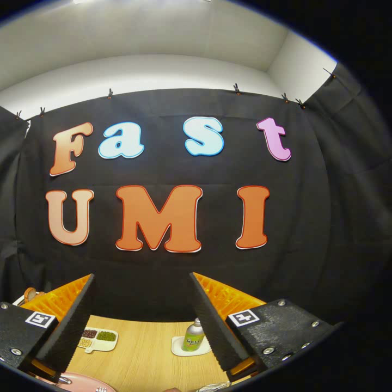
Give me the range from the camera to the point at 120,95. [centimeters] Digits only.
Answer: 81.4
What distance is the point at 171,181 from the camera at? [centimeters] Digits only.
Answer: 74.1
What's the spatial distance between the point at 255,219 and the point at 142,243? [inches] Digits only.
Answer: 19.4
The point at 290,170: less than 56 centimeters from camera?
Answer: No
